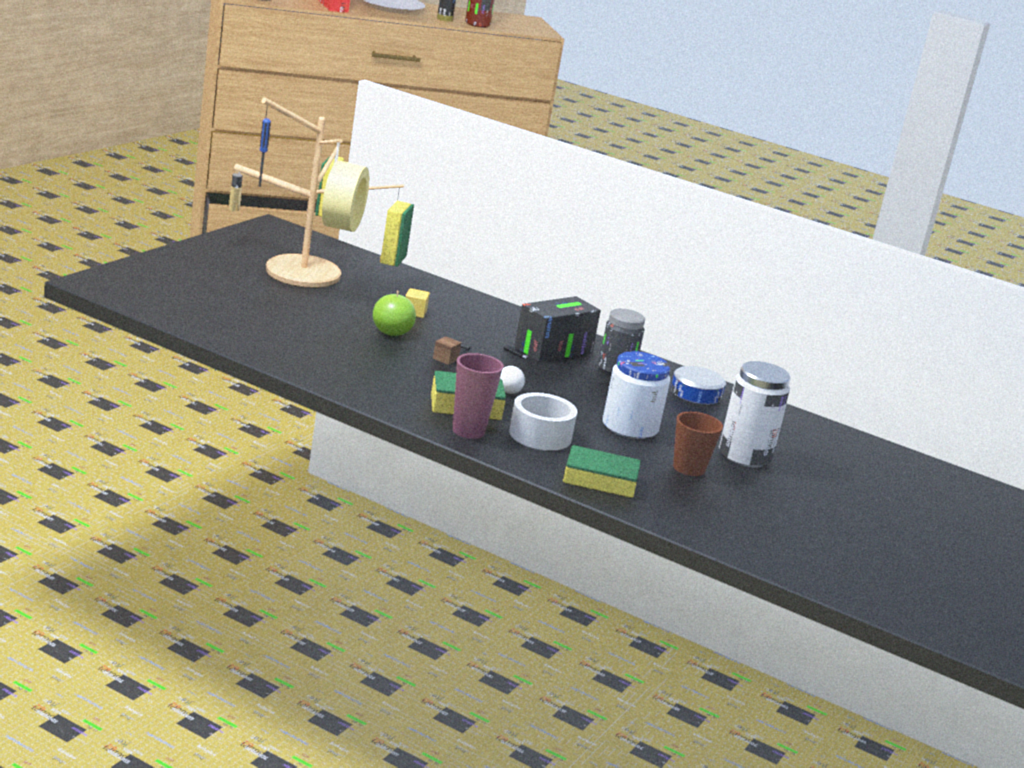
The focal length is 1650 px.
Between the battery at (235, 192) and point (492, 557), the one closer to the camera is the battery at (235, 192).
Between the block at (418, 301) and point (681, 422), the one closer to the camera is point (681, 422).
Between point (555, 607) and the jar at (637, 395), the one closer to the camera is the jar at (637, 395).
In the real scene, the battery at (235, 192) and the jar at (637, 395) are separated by 3 ft, point to point.
